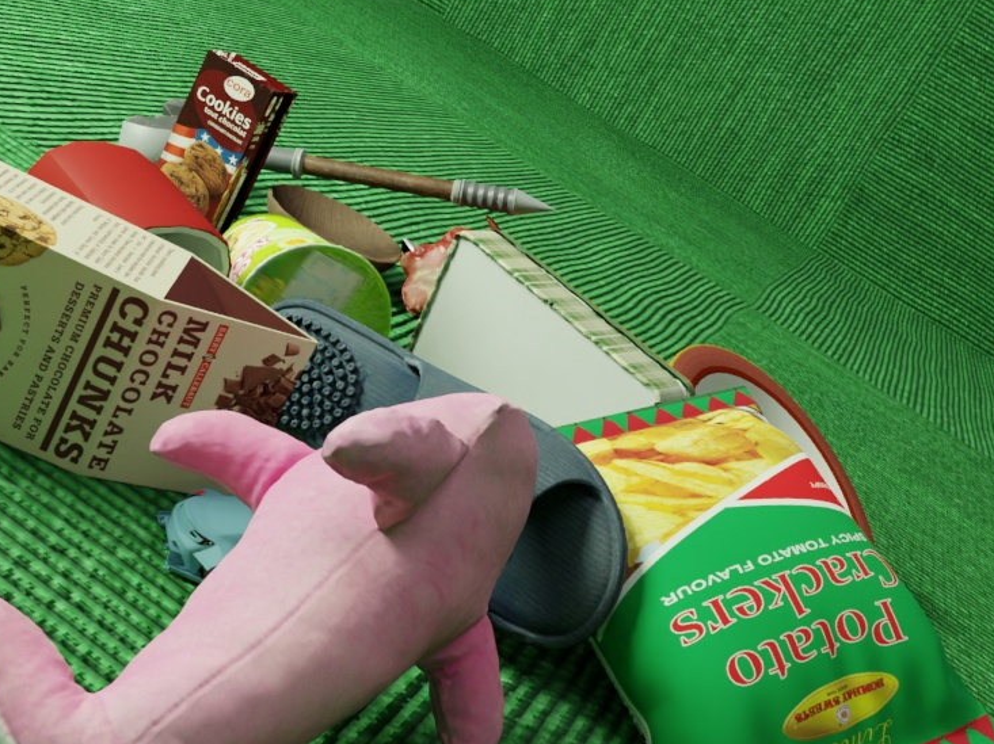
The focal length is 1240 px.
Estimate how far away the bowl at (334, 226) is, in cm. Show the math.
Opposite edges: (270, 188), (401, 257)
True size across the line of sight: about 11.7 cm
Size in pixels = sqrt((401 - 270)^2 + (257 - 188)^2) = 148 px
Distance from the camera = focal length * true size / size in pixels = 1240 * 11.7 / 148 = 98.0 cm
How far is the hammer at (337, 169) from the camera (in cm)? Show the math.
Opposite edges: (153, 117), (522, 213)
True size across the line of sight: about 29.6 cm
Size in pixels = sqrt((522 - 153)^2 + (213 - 117)^2) = 381 px
Distance from the camera = focal length * true size / size in pixels = 1240 * 29.6 / 381 = 96.3 cm
